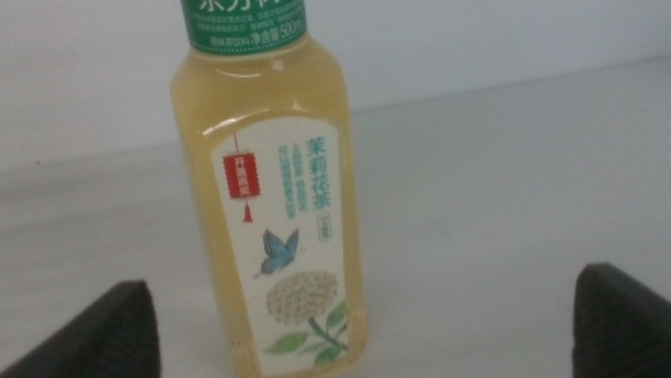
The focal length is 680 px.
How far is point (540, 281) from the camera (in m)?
0.342
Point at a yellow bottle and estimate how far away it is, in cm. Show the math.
Pixel: (262, 109)
Edge pixels: (182, 138), (346, 102)
Apparent size = √((346 - 182)² + (138 - 102)²) = 168 px
Real size ≈ 5.8 cm
Distance = focal length · real size / apparent size = 680 · 5.8 / 168 = 23.5 cm
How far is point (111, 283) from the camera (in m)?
0.366
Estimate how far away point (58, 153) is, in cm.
47.6
